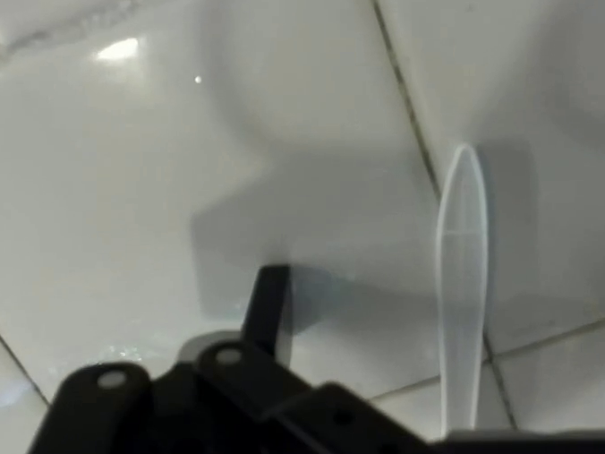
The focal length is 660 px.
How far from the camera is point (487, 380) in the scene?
0.571 feet

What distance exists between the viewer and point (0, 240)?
15.3 centimetres

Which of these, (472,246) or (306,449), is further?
(472,246)

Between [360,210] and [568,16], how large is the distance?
61 mm

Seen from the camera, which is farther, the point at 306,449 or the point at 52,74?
the point at 52,74

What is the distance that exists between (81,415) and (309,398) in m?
0.035

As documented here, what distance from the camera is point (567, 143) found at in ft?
0.474

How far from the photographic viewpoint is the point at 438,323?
166 mm

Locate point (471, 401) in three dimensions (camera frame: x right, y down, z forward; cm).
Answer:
(4.6, 4.7, 17.7)

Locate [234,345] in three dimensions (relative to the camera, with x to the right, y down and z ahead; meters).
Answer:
(-0.012, 0.021, 0.119)

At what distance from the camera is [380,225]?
6.02 inches

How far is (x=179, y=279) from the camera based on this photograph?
0.158m

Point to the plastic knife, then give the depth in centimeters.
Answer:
[463, 275], 15.9 centimeters

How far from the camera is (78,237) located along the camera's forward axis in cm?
15.3

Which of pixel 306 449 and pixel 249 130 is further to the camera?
pixel 249 130

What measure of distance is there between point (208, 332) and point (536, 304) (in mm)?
83

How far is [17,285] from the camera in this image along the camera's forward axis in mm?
158
